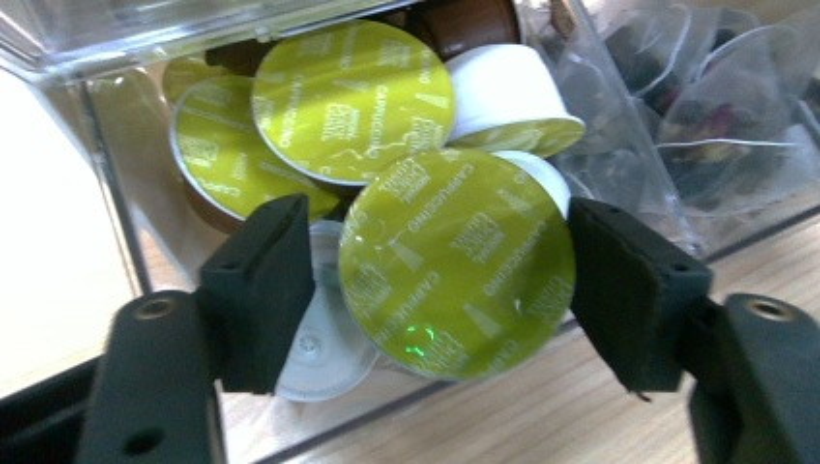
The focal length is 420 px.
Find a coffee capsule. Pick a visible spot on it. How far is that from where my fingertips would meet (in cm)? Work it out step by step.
Where the fingertips would meet: pixel (428, 214), depth ~ 10.8 cm
Coffee capsule: pixel (455, 261), depth ~ 9.4 cm
Forward = object depth - fingertip depth = 9.4 - 10.8 = -1.4 cm
Right of the fingertips ~ 0.5 cm
Down from the fingertips ~ 1.1 cm
Distance = sqrt(forward**2 + right**2 + down**2) = sqrt((-1.4)**2 + 0.5**2 + 1.1**2) = 1.8 cm
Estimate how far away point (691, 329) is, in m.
0.07
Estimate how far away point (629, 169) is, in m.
0.14
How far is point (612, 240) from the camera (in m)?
0.08
